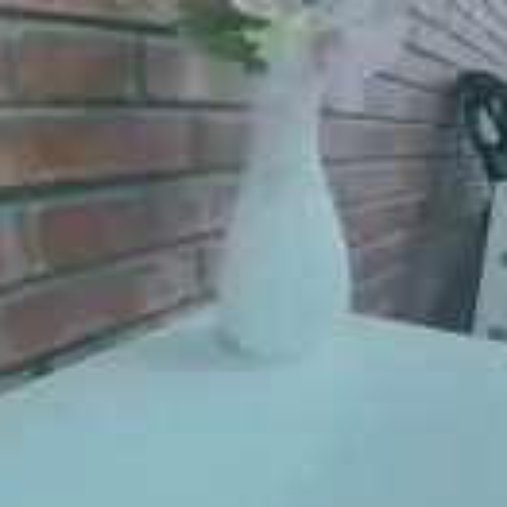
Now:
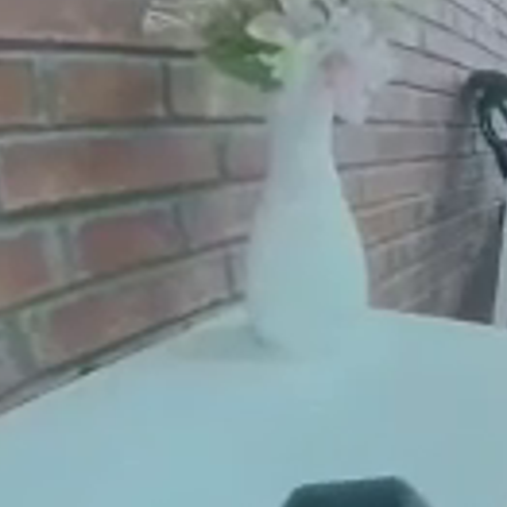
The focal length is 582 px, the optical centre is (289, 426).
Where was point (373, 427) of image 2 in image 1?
[355, 448]
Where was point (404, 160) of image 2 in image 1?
[389, 158]
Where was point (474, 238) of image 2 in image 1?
[456, 241]
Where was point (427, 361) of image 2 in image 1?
[412, 374]
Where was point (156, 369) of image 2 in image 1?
[118, 373]
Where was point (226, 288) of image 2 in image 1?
[197, 286]
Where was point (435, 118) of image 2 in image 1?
[422, 116]
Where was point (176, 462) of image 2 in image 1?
[134, 483]
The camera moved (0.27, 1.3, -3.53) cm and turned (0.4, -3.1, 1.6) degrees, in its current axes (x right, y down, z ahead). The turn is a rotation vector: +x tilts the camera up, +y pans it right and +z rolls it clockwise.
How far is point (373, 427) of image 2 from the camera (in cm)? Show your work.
In image 1: (355, 448)
Lens distortion: small
Corrected for the turn = (355, 448) rotated by (-0.4, 3.1, -1.6) degrees = (388, 450)
Shift in y = 450 − 427 = 23 px
Pixels from centre = 450 − 426 = 24 px
Depth = (focal length × move down − pixels from centre × move ahead) ÷ shift = (582 × 1.3 − 24 × (-3.53)) ÷ 23 = (756.6 − (-84.72)) ÷ 23 = 841.32 ÷ 23 = 36.6 cm
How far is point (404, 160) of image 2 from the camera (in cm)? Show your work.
In image 1: (389, 158)
Lens distortion: too large to triangulate
Depth by eye ≈ 88.2 cm
